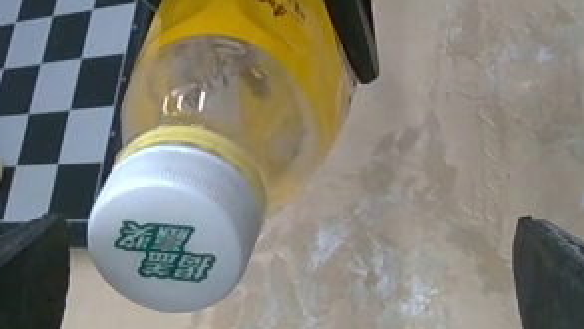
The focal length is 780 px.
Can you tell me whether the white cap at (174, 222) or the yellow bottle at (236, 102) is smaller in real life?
white cap
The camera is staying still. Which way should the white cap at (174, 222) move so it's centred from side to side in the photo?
right
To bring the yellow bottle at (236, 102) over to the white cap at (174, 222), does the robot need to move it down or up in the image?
down
